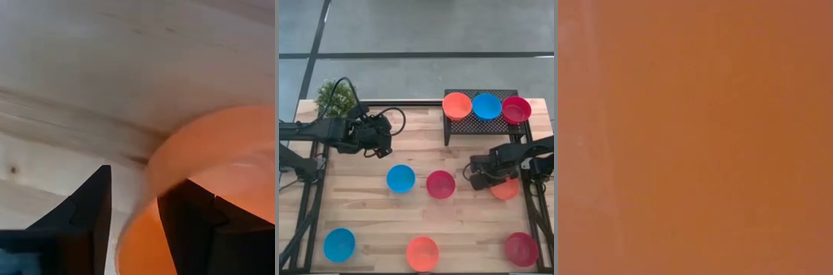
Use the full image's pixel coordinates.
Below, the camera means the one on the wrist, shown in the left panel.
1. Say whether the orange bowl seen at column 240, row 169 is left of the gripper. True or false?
False
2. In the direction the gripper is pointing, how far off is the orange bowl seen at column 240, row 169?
Roughly 0.011 meters ahead of the tips.
